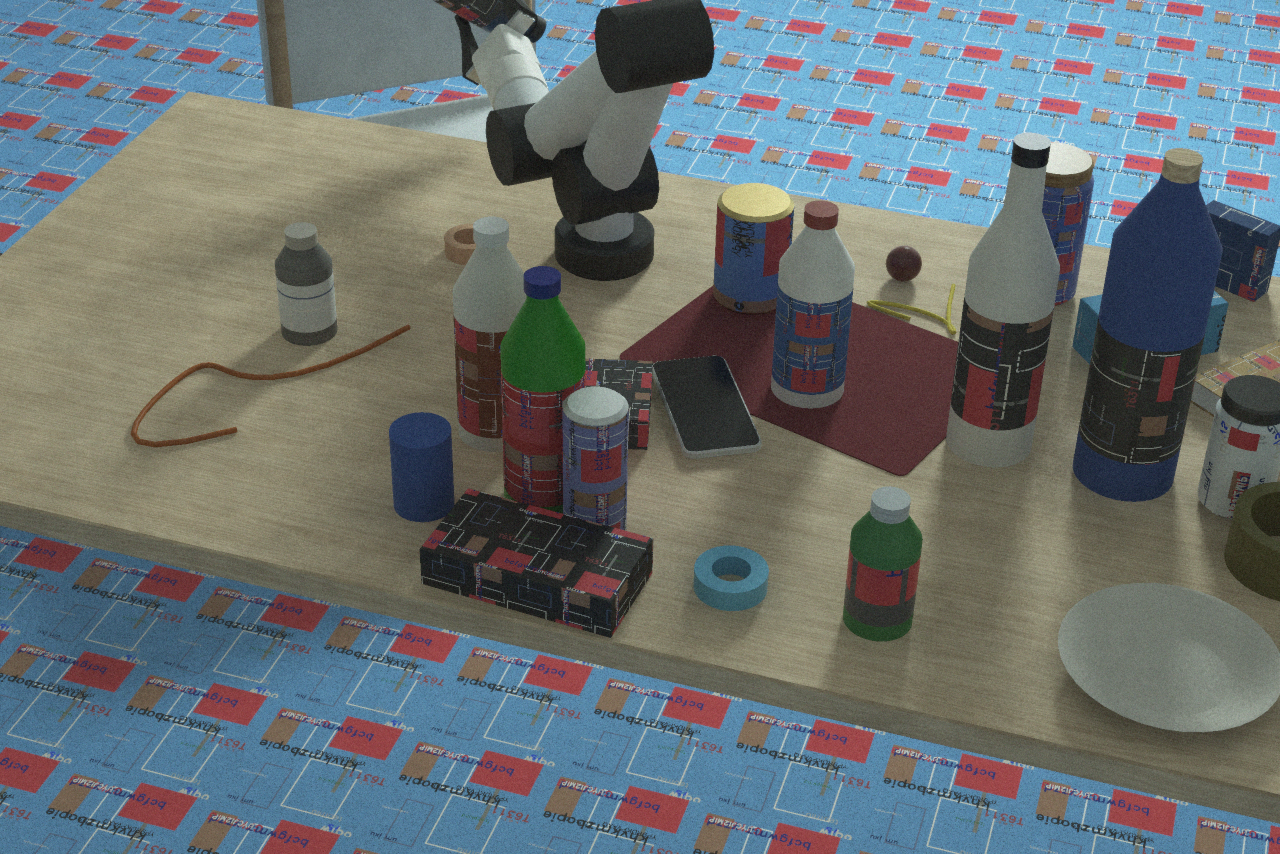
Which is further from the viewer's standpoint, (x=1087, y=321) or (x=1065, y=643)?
(x=1087, y=321)

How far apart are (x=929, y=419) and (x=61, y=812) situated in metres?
1.294

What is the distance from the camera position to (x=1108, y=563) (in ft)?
5.546

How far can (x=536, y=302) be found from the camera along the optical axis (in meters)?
1.623

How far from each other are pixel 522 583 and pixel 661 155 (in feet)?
8.090

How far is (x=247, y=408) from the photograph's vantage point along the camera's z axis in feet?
6.068

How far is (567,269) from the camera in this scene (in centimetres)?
204.7

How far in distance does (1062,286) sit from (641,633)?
2.109 ft

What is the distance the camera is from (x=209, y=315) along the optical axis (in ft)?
6.483

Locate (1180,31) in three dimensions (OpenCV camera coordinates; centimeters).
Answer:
(119.4, -87.3, 449.8)

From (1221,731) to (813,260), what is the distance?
0.535 meters

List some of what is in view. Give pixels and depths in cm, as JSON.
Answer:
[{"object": "box", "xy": [537, 562], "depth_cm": 161.8}]

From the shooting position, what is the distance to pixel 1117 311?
65.81 inches

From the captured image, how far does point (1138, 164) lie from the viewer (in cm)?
398.6

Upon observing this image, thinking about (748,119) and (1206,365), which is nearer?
(1206,365)

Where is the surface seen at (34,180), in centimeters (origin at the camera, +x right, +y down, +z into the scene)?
(-114.5, -46.6, 385.3)

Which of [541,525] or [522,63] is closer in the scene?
[541,525]

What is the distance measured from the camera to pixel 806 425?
72.49 inches
